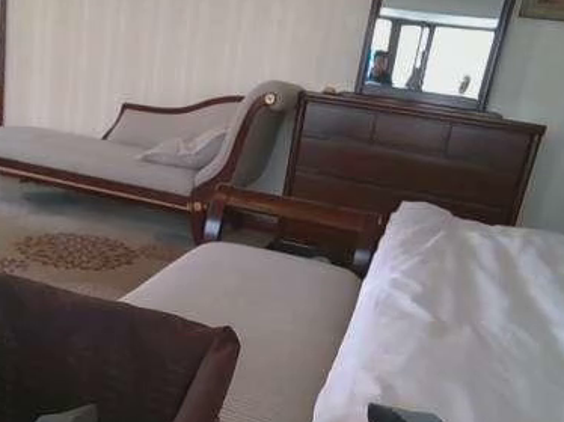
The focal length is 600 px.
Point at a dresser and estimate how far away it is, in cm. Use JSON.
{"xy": [365, 152], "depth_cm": 298.1}
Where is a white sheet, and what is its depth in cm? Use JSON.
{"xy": [542, 336], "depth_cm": 77.9}
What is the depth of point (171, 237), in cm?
325.3
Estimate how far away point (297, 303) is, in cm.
130.5
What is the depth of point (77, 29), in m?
3.746
